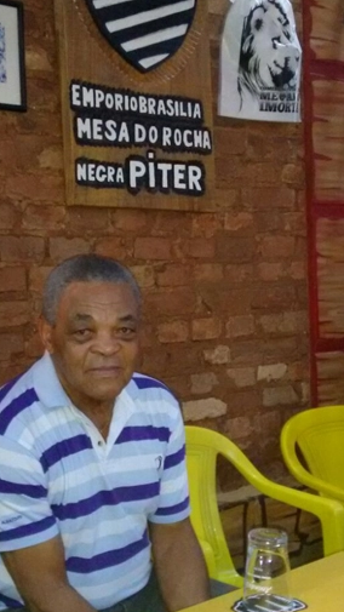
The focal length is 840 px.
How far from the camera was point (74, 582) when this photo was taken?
2.02 meters

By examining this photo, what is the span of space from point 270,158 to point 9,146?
1212 mm

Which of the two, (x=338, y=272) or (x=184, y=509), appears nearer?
(x=184, y=509)

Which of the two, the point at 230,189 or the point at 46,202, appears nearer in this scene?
the point at 46,202

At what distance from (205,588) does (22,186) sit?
1.37 meters

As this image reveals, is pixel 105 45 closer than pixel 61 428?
No

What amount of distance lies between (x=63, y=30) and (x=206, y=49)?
64 centimetres

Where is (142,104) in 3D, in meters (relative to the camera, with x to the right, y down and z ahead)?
(-0.11, -0.71, 3.00)

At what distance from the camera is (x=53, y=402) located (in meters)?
1.99

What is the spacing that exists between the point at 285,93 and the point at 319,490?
1579mm

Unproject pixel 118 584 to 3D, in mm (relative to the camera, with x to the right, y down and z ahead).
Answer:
(-136, 707, 2087)

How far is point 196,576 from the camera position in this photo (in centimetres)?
214

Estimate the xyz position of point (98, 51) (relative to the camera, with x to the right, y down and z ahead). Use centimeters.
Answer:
(-25, -86, 288)

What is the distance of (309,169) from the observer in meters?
3.57

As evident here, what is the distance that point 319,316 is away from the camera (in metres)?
3.60

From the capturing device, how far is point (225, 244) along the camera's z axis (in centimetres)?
329

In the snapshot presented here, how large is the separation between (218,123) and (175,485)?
161 centimetres

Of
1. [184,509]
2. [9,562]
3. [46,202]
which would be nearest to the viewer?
[9,562]

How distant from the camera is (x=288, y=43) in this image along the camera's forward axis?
11.4ft

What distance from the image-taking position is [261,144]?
3412 millimetres

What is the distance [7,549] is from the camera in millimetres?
1844

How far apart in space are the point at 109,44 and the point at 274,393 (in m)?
1.51

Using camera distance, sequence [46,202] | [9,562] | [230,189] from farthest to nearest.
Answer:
[230,189]
[46,202]
[9,562]
